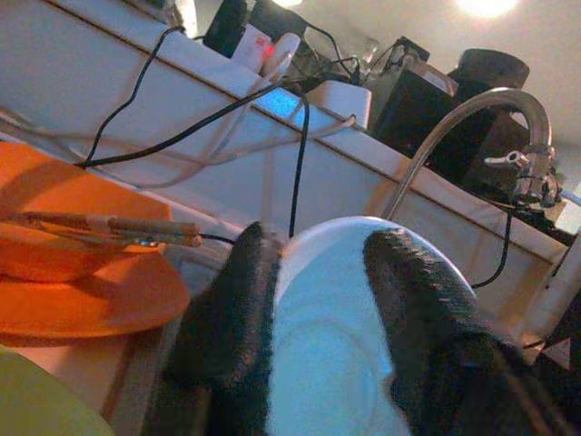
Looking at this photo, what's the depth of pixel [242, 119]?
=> Depth: 470 mm.
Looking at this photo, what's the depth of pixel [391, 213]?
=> Depth: 512 mm.
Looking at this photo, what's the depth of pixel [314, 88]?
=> Depth: 481 mm.
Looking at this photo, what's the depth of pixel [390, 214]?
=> Depth: 513 mm.
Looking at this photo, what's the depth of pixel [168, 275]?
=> Depth: 349 mm.
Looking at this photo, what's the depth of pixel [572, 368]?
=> Depth: 504 mm.
